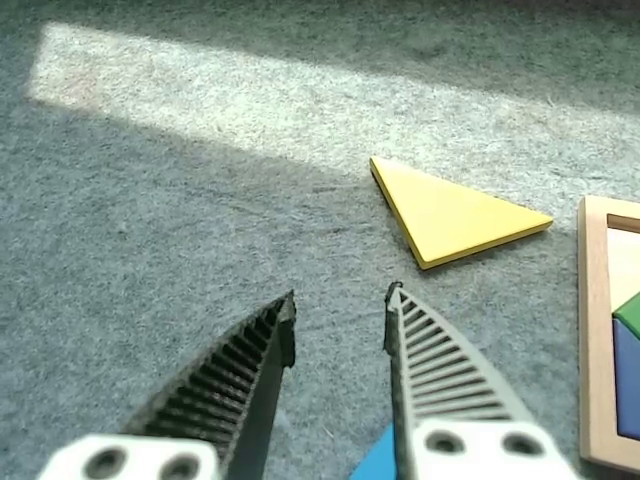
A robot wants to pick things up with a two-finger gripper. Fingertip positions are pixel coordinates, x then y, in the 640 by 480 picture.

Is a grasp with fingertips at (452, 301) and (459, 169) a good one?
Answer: Yes

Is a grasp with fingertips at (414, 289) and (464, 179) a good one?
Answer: Yes

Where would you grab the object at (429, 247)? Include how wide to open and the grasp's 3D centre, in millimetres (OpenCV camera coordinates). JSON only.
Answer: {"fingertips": [[415, 289], [460, 178]], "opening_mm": 70, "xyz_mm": [59, -5, 223]}

